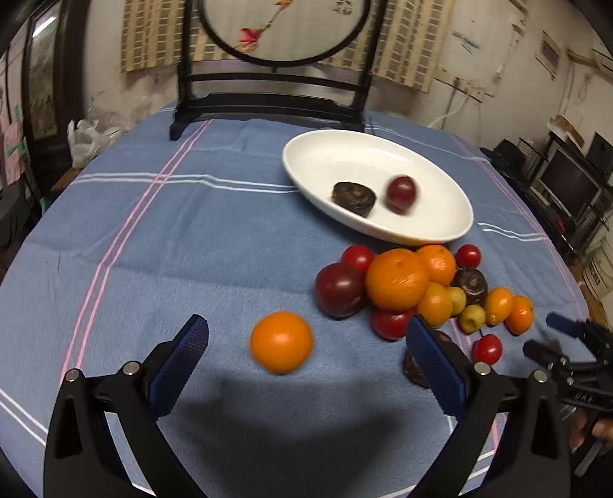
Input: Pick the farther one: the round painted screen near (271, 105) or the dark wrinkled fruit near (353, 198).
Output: The round painted screen.
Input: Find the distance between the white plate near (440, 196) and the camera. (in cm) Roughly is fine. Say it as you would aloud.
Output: Thirty-two centimetres.
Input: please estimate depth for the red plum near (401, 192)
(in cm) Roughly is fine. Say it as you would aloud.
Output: Twenty-five centimetres.
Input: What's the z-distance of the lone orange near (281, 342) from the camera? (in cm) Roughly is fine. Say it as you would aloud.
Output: Thirteen centimetres.
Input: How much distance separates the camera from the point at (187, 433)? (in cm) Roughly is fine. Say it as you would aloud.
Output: Ten centimetres.
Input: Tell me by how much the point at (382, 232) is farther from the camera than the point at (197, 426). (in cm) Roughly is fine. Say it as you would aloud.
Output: Nine centimetres.
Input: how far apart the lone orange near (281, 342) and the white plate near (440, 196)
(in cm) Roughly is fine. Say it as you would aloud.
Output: Thirty-one centimetres.
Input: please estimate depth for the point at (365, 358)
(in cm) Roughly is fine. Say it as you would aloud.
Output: Sixteen centimetres.
